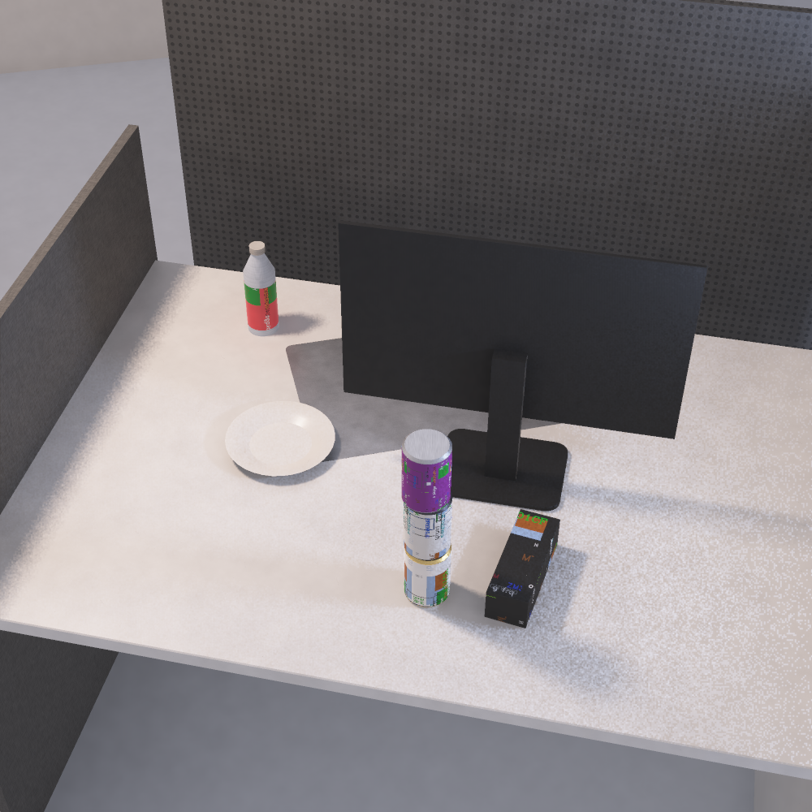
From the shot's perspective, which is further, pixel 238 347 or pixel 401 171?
pixel 401 171

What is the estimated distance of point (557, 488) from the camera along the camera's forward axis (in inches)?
92.29

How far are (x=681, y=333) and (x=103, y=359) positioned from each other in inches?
44.83

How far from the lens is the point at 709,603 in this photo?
2167 millimetres

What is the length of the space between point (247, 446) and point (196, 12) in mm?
936

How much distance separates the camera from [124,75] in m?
4.964

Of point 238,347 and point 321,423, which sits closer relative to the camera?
point 321,423

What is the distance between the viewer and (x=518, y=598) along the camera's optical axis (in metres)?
2.091

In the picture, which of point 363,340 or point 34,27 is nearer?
point 363,340

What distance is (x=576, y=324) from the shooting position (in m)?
2.138

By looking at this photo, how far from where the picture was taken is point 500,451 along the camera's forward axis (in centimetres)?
231.7

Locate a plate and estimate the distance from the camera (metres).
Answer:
(279,438), 2.442 metres

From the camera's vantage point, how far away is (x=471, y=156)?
2.817m

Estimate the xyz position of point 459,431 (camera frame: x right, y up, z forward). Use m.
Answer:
(0.097, -0.047, 2.451)

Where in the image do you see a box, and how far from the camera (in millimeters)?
(522,568), 2137 millimeters

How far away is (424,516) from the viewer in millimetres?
2016

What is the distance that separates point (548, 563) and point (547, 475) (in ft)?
0.693

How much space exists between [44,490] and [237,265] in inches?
37.75

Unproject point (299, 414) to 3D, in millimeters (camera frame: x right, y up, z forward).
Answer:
(-197, -16, 2480)
